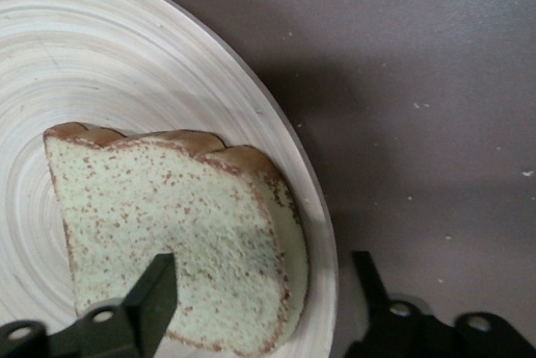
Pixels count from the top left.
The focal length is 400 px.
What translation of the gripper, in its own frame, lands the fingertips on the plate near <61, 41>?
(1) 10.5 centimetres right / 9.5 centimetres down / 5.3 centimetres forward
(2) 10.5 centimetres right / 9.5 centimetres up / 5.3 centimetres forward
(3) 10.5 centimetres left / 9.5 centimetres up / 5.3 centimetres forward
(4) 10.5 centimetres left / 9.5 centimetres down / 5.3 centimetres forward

3

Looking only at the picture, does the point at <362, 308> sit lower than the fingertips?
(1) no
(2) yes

2

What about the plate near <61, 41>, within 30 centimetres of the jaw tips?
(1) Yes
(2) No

1

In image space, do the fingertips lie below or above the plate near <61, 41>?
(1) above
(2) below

2

